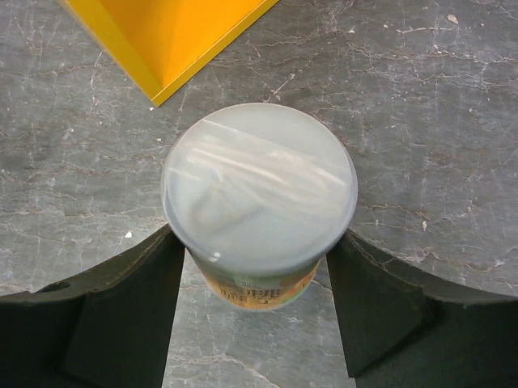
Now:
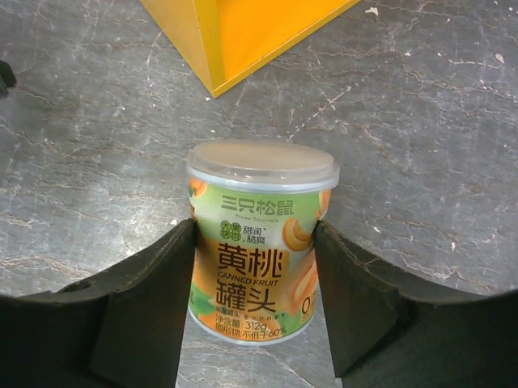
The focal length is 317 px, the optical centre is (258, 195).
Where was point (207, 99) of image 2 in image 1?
[151, 108]
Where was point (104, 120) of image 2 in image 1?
[55, 144]
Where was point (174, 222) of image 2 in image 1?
[128, 235]
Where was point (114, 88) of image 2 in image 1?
[62, 112]
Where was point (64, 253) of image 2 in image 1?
[27, 278]
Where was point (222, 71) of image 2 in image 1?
[152, 78]
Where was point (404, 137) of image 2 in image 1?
[357, 117]
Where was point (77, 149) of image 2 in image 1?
[32, 175]
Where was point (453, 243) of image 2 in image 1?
[424, 222]
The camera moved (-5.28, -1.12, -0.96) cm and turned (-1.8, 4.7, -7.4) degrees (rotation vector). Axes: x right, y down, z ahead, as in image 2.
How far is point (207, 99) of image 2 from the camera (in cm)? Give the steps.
Match in image 1: (151, 108)
Lens distortion: small
Corrected for the turn = (151, 108) rotated by (1.8, -4.7, 7.4) degrees = (133, 79)
Parallax in x = 133 − 207 = -74 px
Pixels from centre = 133 − 258 = -125 px
Depth = (focal length × move right − pixels from centre × move ahead) / parallax = (317 × (-5.28) − (-125) × (-0.96)) / (-74) = (-1673.76 − 120) / (-74) = -1793.76 / (-74) = 24.2 cm
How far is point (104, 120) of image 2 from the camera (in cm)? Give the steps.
Match in image 1: (55, 144)
Lens distortion: small
Corrected for the turn = (55, 144) rotated by (1.8, -4.7, 7.4) degrees = (24, 101)
Parallax in x = 24 − 104 = -80 px
Pixels from centre = 24 − 258 = -234 px
Depth = (focal length × move right − pixels from centre × move ahead) / parallax = (317 × (-5.28) − (-234) × (-0.96)) / (-80) = (-1673.76 − 224.64) / (-80) = -1898.4 / (-80) = 23.7 cm
